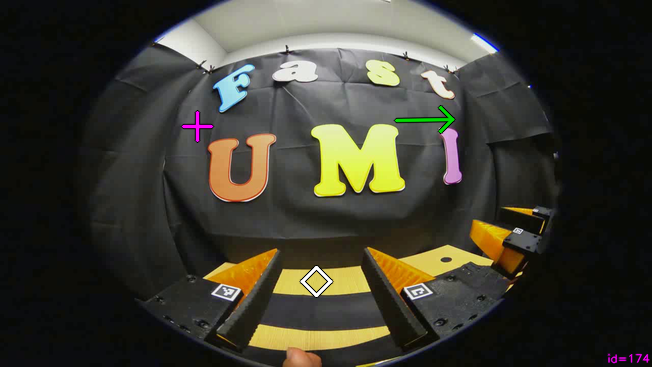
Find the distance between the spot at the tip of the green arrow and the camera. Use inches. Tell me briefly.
Somewhere near 22.2 inches.
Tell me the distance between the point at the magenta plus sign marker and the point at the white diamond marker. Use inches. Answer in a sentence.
They're about 33.9 inches apart.
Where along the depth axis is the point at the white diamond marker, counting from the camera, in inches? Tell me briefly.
19.8 inches or so.
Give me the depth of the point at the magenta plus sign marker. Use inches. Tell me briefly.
Roughly 19.6 inches.
